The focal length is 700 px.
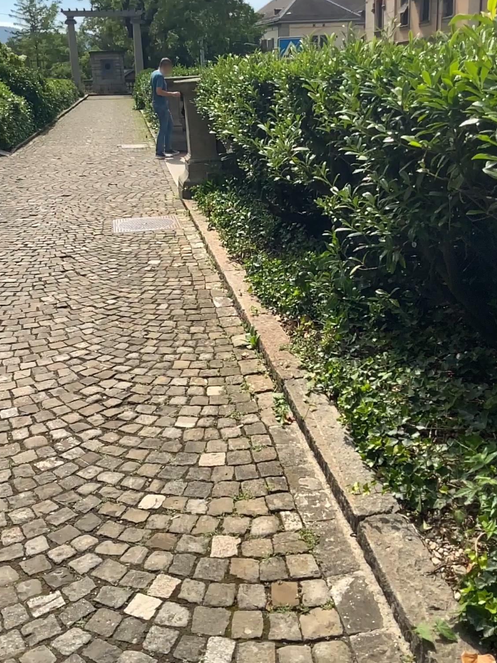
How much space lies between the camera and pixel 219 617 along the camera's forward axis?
1.99 metres

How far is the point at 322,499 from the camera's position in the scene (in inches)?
97.3

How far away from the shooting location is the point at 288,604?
2.02m

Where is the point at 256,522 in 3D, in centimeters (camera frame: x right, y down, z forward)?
(3, 64, 239)

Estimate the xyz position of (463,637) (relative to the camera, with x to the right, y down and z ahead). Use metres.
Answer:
(0.52, 0.74, 1.77)

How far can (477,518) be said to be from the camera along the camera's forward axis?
6.90 ft

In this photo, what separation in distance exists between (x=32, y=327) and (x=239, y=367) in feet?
4.75

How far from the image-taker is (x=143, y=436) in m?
2.98

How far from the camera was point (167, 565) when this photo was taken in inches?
86.6

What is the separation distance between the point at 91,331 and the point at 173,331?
1.64 feet

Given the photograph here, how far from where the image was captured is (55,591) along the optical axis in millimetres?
2093

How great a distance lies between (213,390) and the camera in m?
3.38

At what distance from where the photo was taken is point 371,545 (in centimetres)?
216

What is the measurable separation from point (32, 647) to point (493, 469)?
1451 mm

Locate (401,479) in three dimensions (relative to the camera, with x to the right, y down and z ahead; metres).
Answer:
(0.51, 0.50, 2.40)

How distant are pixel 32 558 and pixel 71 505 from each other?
11.5 inches
